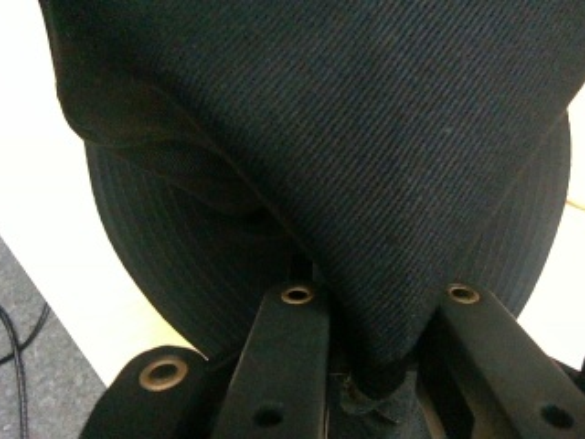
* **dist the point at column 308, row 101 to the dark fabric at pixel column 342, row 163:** 0.012 m
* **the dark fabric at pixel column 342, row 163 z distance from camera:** 0.066 m
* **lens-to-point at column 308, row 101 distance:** 0.065 m
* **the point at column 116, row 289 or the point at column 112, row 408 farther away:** the point at column 116, row 289
